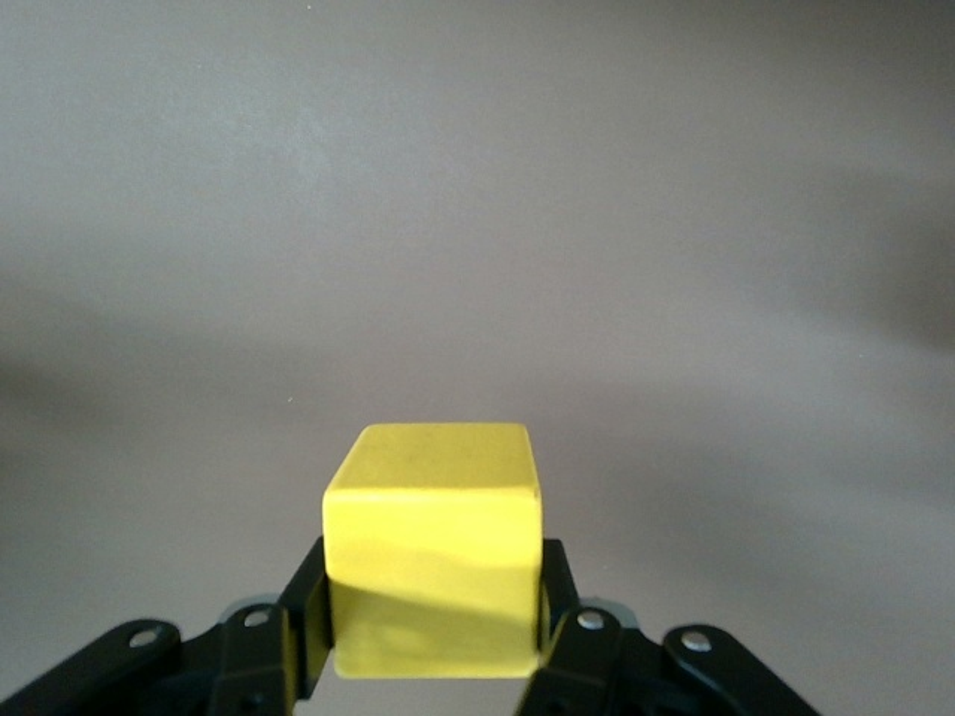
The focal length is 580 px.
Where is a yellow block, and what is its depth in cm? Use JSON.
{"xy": [433, 503], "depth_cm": 12.9}
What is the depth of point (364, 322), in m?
0.388
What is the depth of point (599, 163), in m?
0.360
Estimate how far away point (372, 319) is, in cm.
38.7
